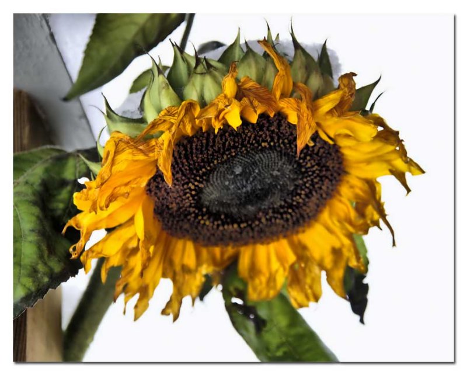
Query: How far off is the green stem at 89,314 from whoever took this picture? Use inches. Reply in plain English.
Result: I'd say 28 inches.
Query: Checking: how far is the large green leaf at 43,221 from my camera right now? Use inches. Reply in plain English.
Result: Roughly 26 inches from the viewpoint.
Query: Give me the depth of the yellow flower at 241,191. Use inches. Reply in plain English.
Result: 26 inches or so.
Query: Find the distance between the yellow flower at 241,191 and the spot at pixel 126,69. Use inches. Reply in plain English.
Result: roughly 5 inches
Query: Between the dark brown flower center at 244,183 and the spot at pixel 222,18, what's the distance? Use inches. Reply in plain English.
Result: 5 inches or so.
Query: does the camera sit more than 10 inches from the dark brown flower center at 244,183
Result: yes
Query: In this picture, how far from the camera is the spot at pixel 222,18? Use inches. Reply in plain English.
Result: The camera is 28 inches from the spot at pixel 222,18.
